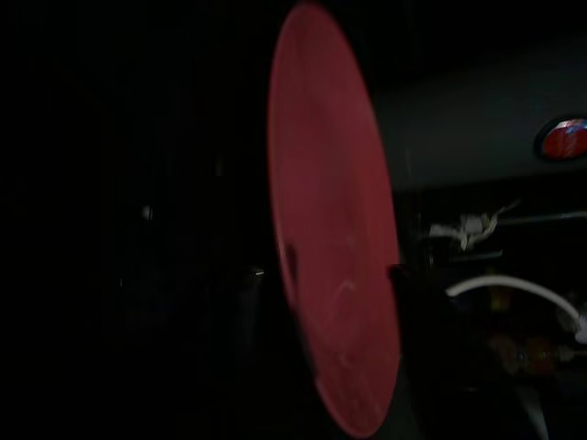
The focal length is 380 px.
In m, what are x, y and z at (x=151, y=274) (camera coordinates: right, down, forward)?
(-0.039, 0.015, 0.101)

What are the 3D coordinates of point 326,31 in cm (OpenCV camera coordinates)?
(1.5, -9.6, 19.2)

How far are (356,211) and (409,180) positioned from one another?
0.159 metres

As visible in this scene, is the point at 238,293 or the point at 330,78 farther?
the point at 330,78

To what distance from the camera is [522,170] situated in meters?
0.359

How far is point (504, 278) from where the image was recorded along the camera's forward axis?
0.466 meters

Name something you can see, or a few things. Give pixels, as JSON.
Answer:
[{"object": "pink plate", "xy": [330, 238]}]

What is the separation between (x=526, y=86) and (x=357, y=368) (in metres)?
0.290

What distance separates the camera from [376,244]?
0.285 meters

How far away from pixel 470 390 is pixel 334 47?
18.8cm

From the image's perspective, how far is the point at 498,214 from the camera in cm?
57.8

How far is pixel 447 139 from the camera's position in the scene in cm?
35.8

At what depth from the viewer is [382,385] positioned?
0.671 ft

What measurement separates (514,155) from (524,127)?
27 millimetres

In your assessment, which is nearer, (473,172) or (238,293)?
(238,293)

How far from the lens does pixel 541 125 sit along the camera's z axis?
32.5 centimetres

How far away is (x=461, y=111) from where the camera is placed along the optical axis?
0.349 metres
